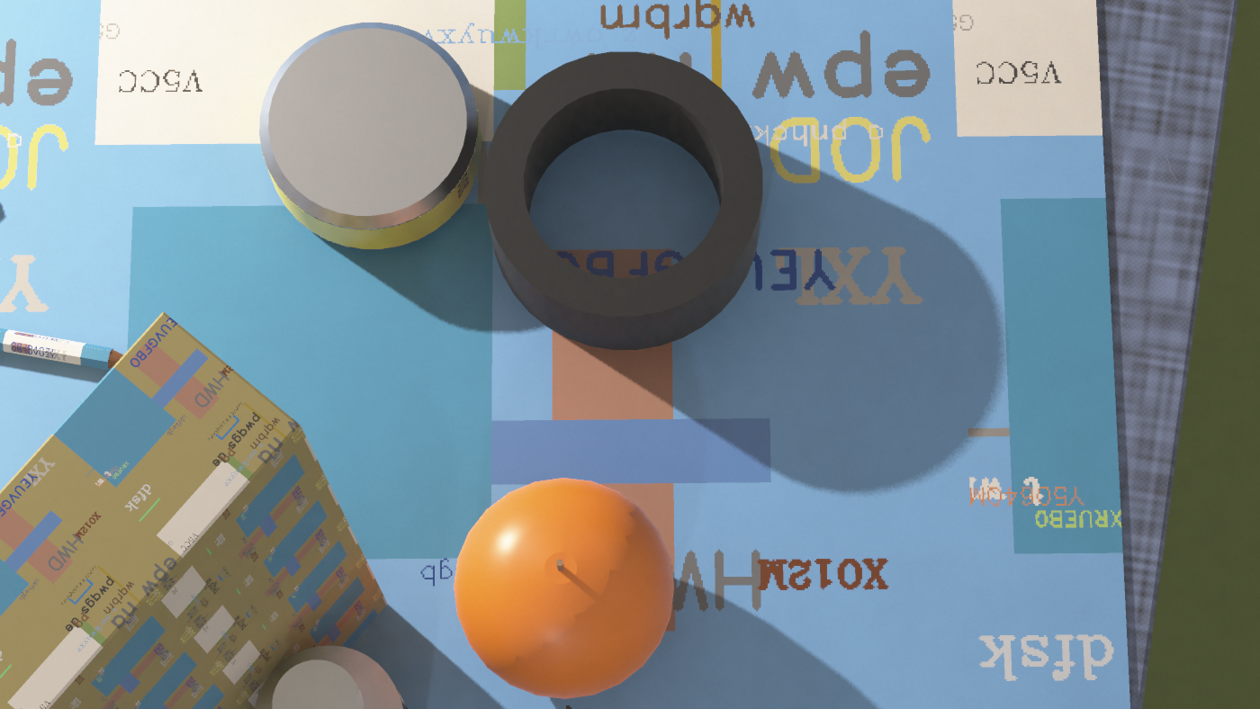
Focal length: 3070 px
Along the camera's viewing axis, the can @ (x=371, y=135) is 118.5 centimetres out.
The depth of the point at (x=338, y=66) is 119.2 centimetres.
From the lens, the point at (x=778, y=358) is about 119.5 centimetres away.
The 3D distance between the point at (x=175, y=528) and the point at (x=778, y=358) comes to 36.4 centimetres.
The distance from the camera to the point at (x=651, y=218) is 121.1 centimetres.
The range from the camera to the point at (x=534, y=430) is 118.9 centimetres.
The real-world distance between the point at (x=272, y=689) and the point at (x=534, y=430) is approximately 17.1 centimetres.
